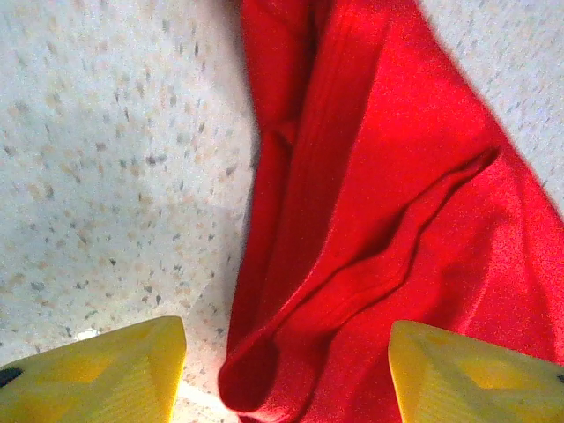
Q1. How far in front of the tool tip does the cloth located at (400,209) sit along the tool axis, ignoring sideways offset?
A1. The cloth located at (400,209): 0.076 m.

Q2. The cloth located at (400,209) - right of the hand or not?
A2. yes

